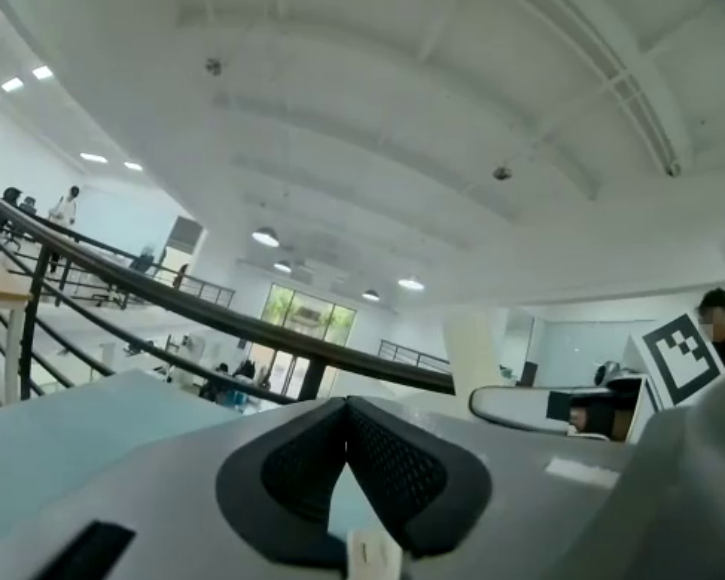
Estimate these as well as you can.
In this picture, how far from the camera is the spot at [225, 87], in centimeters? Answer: Close to 228.0 centimeters.
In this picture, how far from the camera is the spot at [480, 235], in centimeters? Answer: Close to 431.2 centimeters.
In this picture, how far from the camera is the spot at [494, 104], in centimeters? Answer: Close to 185.4 centimeters.
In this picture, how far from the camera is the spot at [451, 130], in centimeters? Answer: Close to 240.5 centimeters.
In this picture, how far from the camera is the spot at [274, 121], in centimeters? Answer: Close to 291.6 centimeters.
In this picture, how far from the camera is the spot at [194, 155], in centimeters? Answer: Close to 293.2 centimeters.
